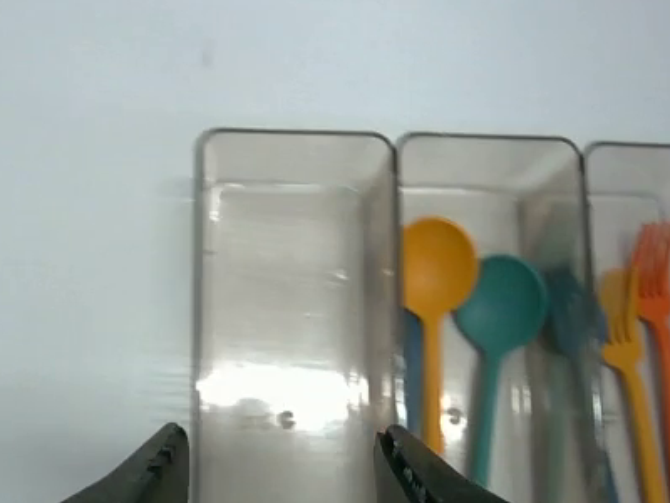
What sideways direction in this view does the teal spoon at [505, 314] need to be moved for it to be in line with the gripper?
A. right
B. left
B.
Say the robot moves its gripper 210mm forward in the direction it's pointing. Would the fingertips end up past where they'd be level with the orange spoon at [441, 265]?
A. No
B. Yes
B.
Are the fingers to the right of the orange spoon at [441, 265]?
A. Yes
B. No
B.
